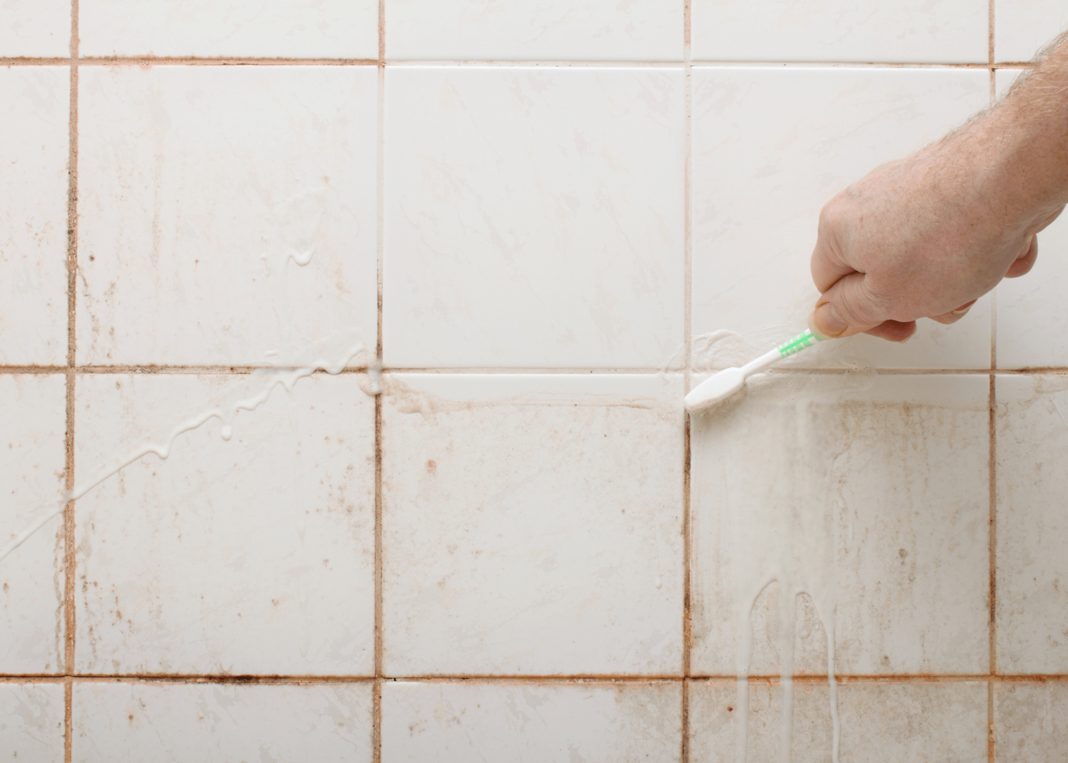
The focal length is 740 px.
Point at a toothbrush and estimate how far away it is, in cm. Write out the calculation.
Pixel: (739, 375)
Edge pixels: (686, 406), (815, 334)
Size in pixels = √((815 - 686)² + (406 - 334)²) = 148 px
Physical size ≈ 7.2 cm
Distance = focal length · physical size / size in pixels = 740 · 7.2 / 148 = 36.0 cm
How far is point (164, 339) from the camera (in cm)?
37.0
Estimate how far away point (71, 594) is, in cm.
36.8
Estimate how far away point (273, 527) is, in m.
0.370
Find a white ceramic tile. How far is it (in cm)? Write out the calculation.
Pixel: (225, 212)
Edge pixels: (77, 323), (376, 88)
Size in pixels = √((376 - 77)² + (323 - 88)²) = 380 px
Physical size ≈ 19.1 cm
Distance = focal length · physical size / size in pixels = 740 · 19.1 / 380 = 37.2 cm
